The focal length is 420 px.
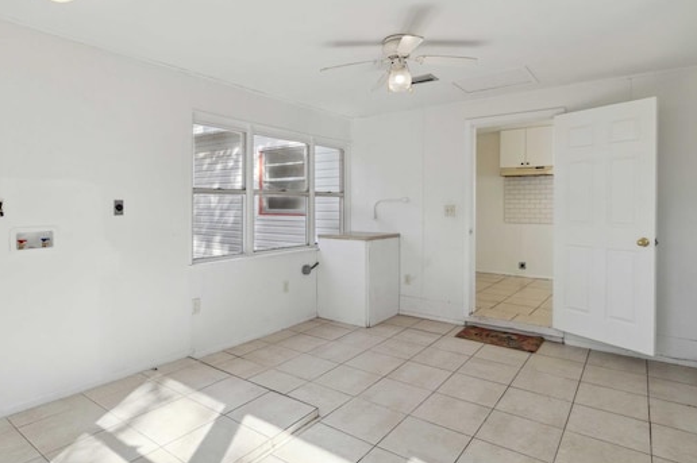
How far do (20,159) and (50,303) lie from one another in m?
0.91

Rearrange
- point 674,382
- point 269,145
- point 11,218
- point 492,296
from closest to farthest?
point 11,218
point 674,382
point 269,145
point 492,296

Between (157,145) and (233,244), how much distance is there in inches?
46.5

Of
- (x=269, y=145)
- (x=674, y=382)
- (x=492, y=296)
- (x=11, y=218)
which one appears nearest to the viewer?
(x=11, y=218)

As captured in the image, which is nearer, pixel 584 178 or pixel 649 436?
pixel 649 436

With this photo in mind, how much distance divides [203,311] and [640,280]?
3.54m

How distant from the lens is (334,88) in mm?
3861

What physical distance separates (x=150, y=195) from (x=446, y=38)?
2.41 meters

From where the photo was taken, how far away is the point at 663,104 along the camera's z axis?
3.48 meters

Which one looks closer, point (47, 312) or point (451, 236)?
point (47, 312)

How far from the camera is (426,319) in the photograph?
4.74m

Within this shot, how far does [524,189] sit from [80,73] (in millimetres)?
6227

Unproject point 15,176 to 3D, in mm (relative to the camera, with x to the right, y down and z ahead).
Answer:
(-2005, -334, 2430)

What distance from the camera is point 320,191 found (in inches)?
196

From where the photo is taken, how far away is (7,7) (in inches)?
86.7

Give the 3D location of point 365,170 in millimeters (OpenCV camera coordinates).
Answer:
(202, -753, 5130)

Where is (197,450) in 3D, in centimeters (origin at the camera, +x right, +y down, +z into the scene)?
(-78, 113, 218)

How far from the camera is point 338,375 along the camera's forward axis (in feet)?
10.5

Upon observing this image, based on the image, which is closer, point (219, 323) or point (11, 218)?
point (11, 218)

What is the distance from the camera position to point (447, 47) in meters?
2.87

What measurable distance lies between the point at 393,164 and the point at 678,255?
2.74 meters

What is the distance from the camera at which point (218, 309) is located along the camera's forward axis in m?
3.66

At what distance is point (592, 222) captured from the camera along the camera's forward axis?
364 centimetres
